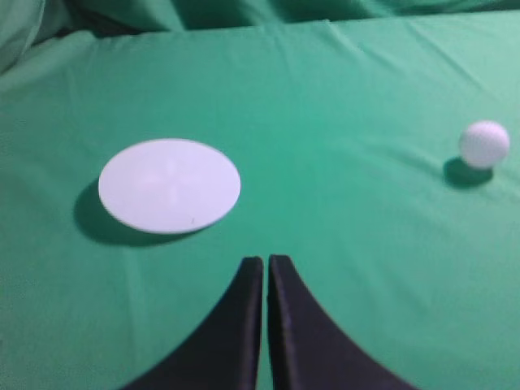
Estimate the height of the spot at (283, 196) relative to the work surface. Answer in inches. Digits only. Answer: 0.0
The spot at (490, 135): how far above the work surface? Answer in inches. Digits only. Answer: 1.7
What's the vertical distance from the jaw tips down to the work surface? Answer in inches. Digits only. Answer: 5.0
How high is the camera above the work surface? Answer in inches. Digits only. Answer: 9.0
